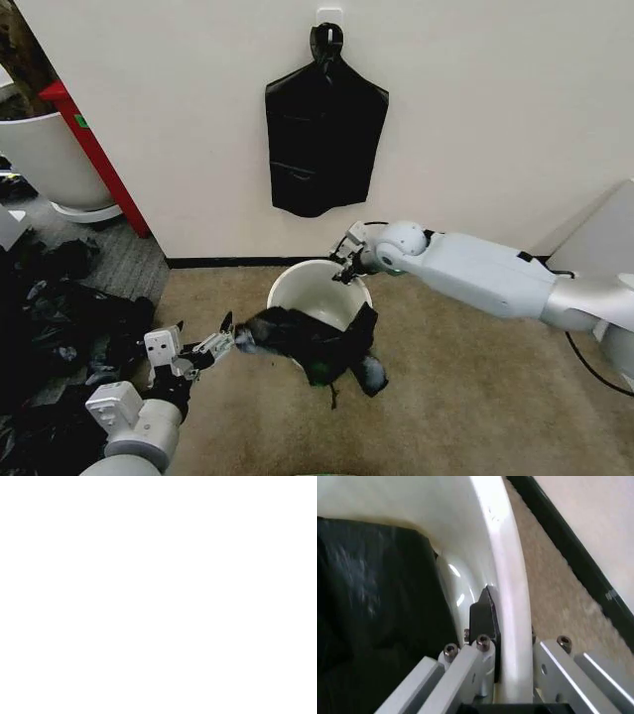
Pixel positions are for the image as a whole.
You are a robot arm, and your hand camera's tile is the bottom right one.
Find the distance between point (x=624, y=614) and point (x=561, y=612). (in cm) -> Approx. 10.7 centimeters
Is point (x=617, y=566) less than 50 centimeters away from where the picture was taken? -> Yep
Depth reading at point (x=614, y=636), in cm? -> Approx. 33.9 centimeters
